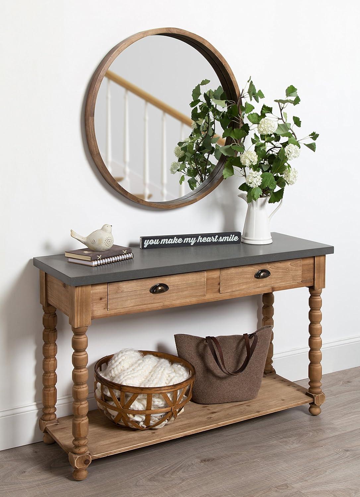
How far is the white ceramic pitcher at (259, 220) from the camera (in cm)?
245.7
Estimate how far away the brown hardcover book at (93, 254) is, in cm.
206.4
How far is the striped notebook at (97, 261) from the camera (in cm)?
205.1
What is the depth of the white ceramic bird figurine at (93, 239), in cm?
209.2
